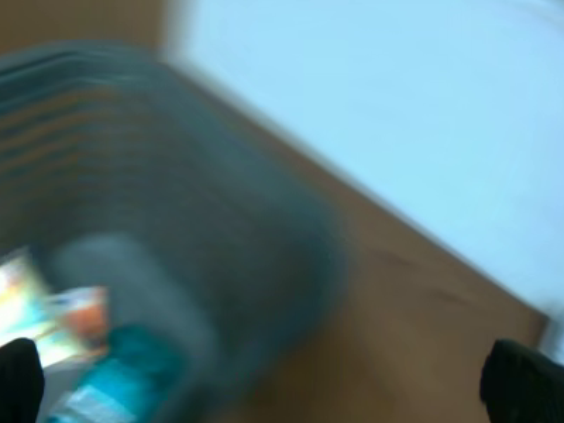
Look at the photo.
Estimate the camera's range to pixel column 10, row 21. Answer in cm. 62.3
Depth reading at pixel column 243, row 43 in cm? 68.4
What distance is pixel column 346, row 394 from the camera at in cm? 54.7
